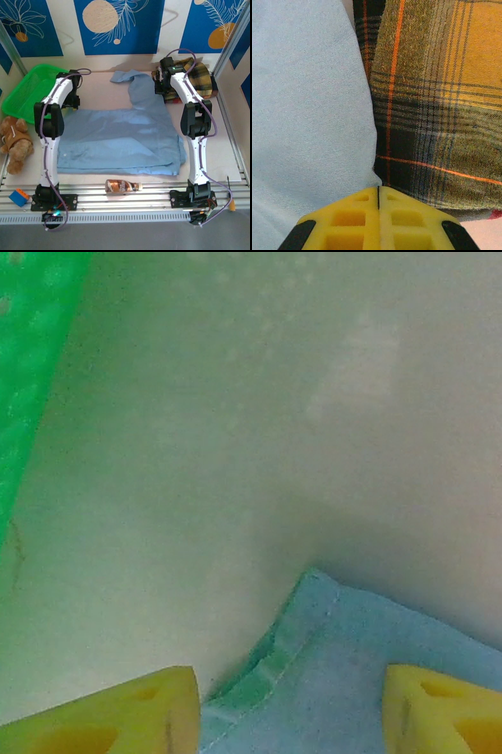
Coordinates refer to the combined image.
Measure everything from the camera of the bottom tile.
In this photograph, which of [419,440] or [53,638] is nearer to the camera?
[419,440]

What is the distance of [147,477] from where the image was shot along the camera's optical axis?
111 mm

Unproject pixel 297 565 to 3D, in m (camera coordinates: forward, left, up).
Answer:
(0.106, -0.010, -0.013)

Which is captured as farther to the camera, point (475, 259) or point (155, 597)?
point (155, 597)

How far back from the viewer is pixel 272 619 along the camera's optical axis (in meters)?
0.11

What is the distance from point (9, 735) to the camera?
0.07m

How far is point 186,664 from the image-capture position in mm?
127

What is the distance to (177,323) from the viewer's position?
0.10 metres

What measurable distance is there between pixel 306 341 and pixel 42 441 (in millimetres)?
66

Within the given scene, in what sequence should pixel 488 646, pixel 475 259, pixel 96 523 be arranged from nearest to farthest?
pixel 475 259, pixel 488 646, pixel 96 523

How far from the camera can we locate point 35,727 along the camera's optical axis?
0.233ft

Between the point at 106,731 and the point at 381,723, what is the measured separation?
0.188 ft

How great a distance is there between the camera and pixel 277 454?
99mm

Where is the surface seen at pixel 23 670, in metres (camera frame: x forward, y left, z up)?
(0.150, 0.066, -0.049)

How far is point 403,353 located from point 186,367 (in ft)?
0.14

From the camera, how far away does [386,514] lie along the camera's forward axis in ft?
0.31

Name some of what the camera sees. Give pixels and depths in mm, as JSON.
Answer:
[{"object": "table", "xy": [408, 390], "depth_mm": 86}]

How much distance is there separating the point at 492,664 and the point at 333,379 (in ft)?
0.20
